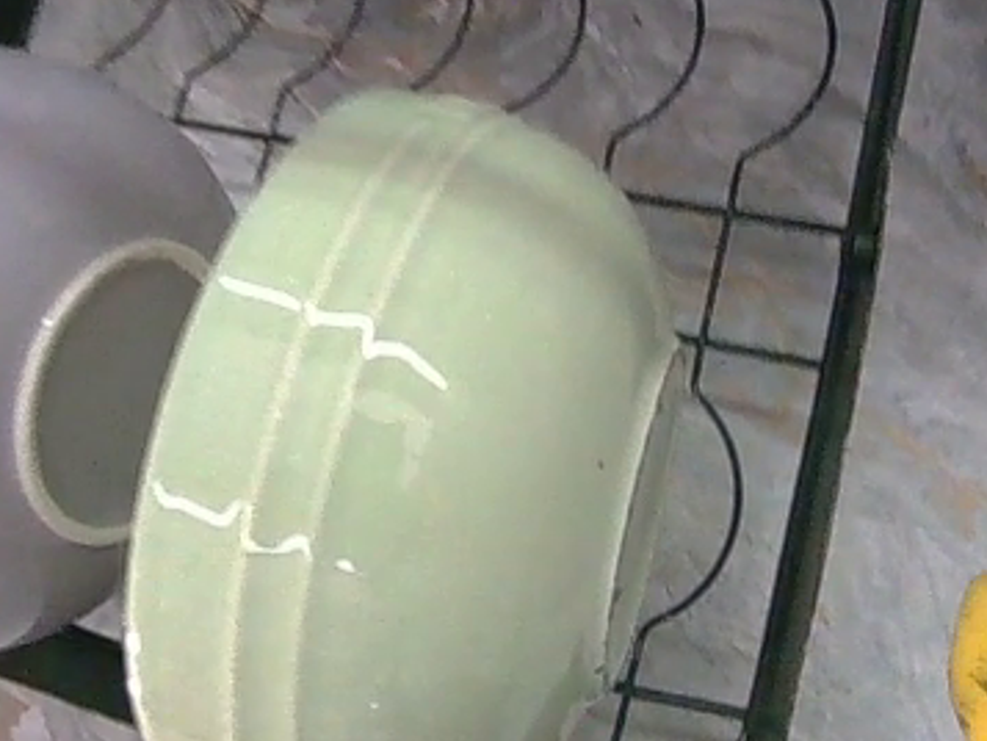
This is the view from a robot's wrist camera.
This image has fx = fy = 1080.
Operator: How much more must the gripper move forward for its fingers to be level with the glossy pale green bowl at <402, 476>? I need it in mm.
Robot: 63 mm
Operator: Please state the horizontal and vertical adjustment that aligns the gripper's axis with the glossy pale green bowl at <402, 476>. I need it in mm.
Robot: left 2 mm and down 33 mm
